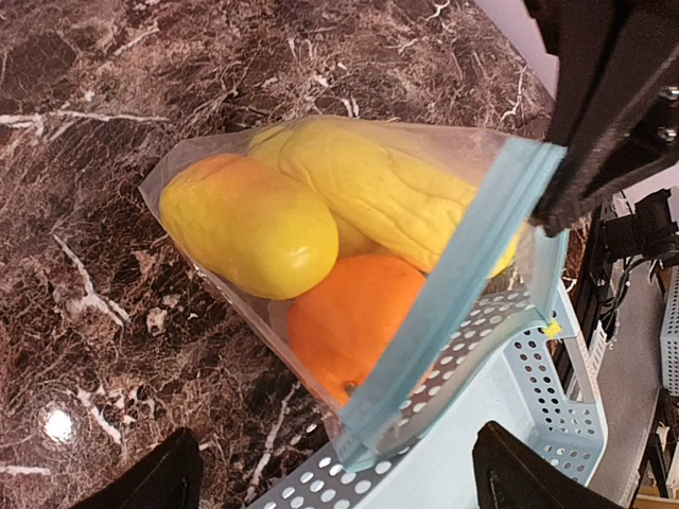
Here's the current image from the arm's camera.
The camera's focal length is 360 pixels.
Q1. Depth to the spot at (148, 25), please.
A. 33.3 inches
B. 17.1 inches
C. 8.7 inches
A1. C

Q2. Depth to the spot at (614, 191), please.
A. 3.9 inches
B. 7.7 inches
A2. A

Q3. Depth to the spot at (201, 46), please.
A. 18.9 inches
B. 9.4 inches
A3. B

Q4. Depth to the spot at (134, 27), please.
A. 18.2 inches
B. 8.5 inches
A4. B

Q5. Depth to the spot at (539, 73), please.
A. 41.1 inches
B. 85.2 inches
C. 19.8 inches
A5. C

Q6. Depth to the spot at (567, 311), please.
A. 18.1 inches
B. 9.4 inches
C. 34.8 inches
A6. B

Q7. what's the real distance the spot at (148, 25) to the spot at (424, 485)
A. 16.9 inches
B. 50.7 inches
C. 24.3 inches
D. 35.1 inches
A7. A

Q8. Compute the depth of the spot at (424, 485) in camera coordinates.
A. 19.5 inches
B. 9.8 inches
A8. B

